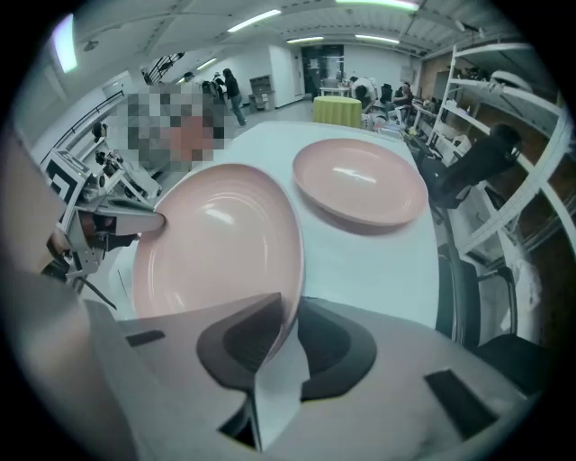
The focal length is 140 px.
| the spot at <329, 181> range from camera | 0.251 m |
| range to the spot at <395, 291> | 0.135 m |
| point-to-point distance the spot at <395, 291>–the spot at <339, 239> | 0.103 m |
| closest to lens, the spot at <372, 259> or the spot at <326, 169> | the spot at <372, 259> |
| camera-to-spot at <338, 229> distance | 0.193 m |
